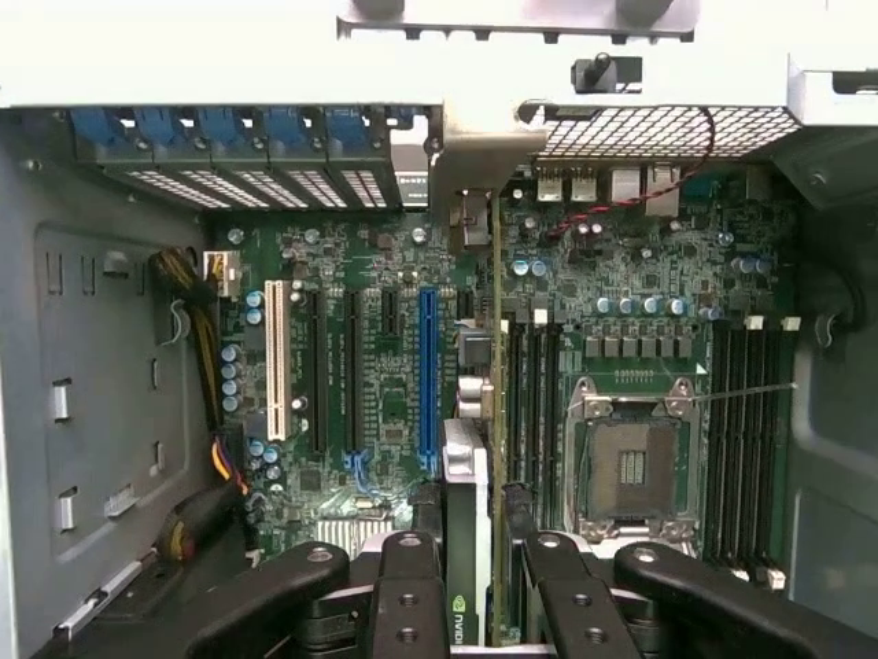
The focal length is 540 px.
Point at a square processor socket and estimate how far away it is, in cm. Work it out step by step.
Pixel: (633, 453)
Edges: (632, 518), (634, 421)
Size in the image = √((634 - 632)² + (518 - 421)²) = 97 px
Physical size ≈ 5.6 cm
Distance from the camera = focal length · physical size / size in the image = 540 · 5.6 / 97 = 31.2 cm
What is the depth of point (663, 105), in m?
0.148
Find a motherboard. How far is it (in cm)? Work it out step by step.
Pixel: (641, 315)
Edges: (224, 380), (788, 368)
Size in the image = √((788 - 224)² + (380 - 368)²) = 564 px
Physical size ≈ 31.6 cm
Distance from the camera = focal length · physical size / size in the image = 540 · 31.6 / 564 = 30.3 cm
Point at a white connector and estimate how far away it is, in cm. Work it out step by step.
Pixel: (276, 288)
Edges: (276, 280), (279, 439)
Size in the image = √((279 - 276)² + (439 - 280)²) = 159 px
Physical size ≈ 8.5 cm
Distance from the camera = focal length · physical size / size in the image = 540 · 8.5 / 159 = 28.9 cm
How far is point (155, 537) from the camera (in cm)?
24.1
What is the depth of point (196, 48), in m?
0.145
